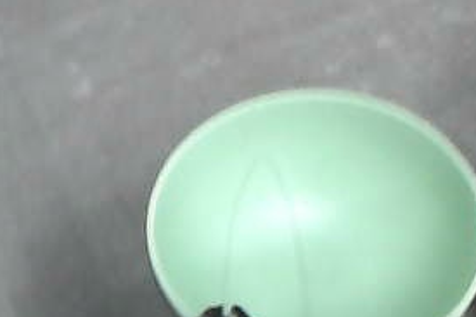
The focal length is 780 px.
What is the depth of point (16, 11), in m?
0.563
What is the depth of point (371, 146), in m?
0.396
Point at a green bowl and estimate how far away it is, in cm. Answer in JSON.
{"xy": [312, 208], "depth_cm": 41.8}
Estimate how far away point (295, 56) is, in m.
0.516
